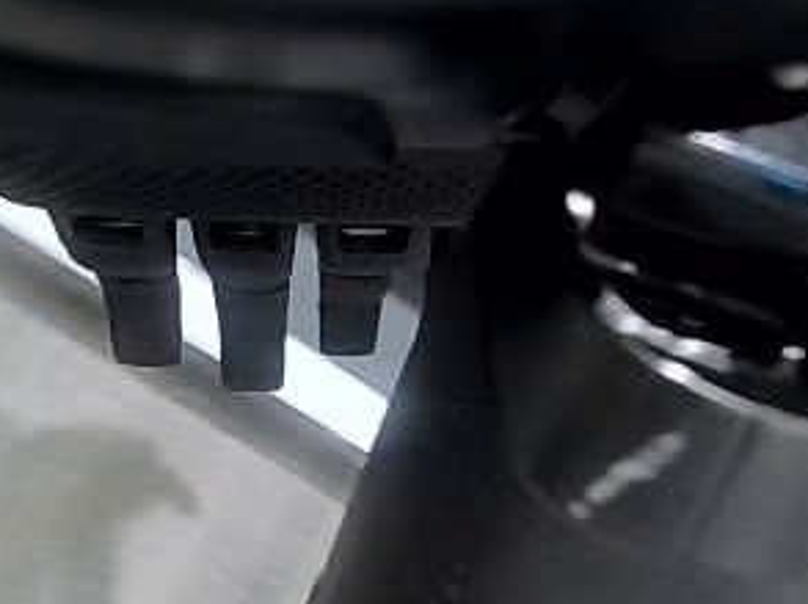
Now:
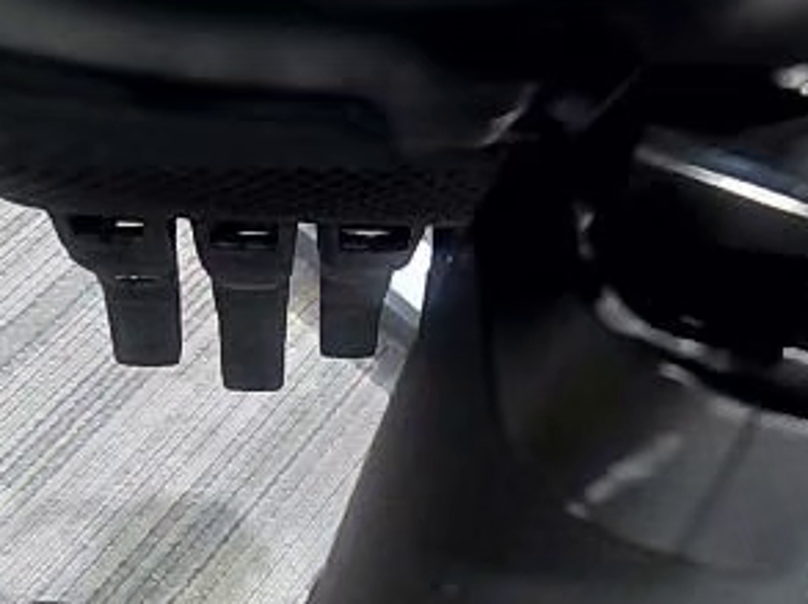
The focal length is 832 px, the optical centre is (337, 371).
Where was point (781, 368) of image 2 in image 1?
on the gripper
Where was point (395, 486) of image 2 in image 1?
on the gripper
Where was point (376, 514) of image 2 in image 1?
on the gripper
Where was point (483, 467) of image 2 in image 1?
on the gripper
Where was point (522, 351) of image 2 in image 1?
on the gripper
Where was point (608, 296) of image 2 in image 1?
on the gripper
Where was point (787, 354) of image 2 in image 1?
on the gripper
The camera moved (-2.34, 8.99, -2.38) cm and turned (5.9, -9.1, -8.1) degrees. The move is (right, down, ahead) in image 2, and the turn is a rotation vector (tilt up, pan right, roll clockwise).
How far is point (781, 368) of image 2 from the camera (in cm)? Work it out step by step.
Match in image 1: it moves with the camera, so can't triangulate
Estimated depth ≈ 6.1 cm
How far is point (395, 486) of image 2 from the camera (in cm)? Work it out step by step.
Match in image 1: it moves with the camera, so can't triangulate
Estimated depth ≈ 7.8 cm
